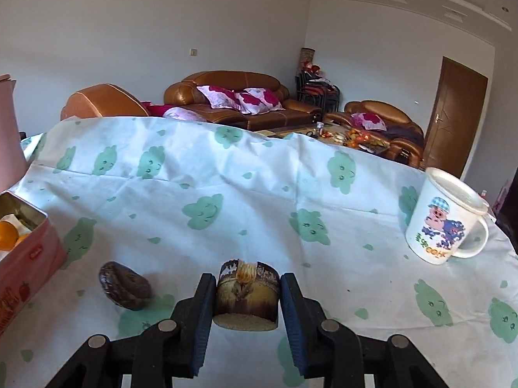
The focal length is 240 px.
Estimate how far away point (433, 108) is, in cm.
261.6
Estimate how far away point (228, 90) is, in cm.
236.9
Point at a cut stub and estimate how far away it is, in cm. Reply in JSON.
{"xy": [248, 288], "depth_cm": 10.6}
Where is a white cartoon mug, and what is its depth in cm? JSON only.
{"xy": [449, 208], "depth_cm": 19.1}
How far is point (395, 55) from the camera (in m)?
2.660
